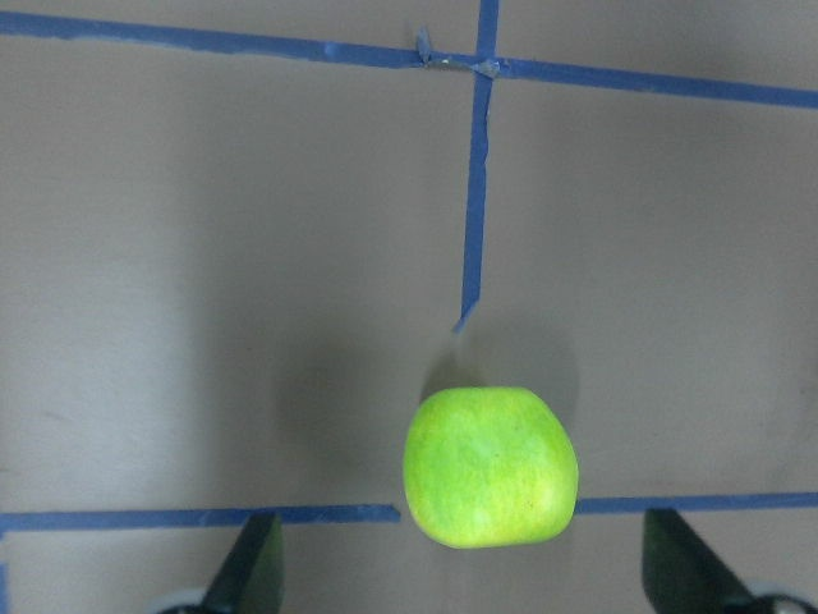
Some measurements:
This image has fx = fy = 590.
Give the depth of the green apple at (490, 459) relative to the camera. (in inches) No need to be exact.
10 in
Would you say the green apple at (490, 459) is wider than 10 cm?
no
